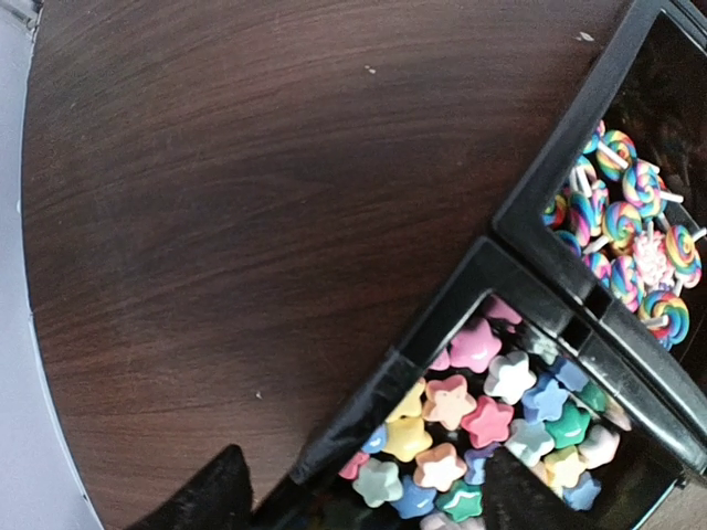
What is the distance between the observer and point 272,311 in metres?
0.164

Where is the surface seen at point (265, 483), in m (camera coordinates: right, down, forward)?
(-0.050, 0.106, 0.167)

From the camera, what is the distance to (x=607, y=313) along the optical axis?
0.255 ft

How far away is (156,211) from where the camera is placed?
166 mm

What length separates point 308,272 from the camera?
0.163 meters

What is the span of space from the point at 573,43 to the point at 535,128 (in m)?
0.065

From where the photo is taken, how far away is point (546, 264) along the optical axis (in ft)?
0.260

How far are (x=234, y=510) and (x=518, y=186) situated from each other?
10.2 cm

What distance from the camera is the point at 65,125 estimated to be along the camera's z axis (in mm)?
168

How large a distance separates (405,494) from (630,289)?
0.434 ft

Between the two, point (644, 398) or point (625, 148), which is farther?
point (625, 148)

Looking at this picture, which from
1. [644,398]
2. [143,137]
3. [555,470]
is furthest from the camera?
[143,137]

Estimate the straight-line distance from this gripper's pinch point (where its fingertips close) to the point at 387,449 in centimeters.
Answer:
6.1

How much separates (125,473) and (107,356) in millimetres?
74

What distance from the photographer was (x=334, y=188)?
162 mm

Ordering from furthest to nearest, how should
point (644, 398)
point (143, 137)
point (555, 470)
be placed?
point (143, 137) → point (555, 470) → point (644, 398)

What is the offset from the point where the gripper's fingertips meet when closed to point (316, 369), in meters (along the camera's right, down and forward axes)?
(-0.022, -0.011, 0.071)

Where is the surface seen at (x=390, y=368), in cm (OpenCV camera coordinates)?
(0.6, 2.1, 8.1)

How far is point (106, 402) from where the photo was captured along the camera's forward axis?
0.558 feet

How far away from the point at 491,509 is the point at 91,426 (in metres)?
0.221

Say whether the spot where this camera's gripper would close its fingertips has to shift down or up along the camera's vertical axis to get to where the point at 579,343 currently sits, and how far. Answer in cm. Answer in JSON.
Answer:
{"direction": "up", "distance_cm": 3.6}

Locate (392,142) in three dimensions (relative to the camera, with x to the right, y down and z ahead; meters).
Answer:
(0.014, -0.060, 0.160)

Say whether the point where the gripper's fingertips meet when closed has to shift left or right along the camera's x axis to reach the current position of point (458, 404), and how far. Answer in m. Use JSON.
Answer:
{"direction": "right", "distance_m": 0.038}

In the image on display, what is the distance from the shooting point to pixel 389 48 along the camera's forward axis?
0.159 m

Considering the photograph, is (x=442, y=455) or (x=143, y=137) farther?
(x=143, y=137)

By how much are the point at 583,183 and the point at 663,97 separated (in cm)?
10.0

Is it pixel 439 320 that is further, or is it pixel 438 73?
pixel 438 73
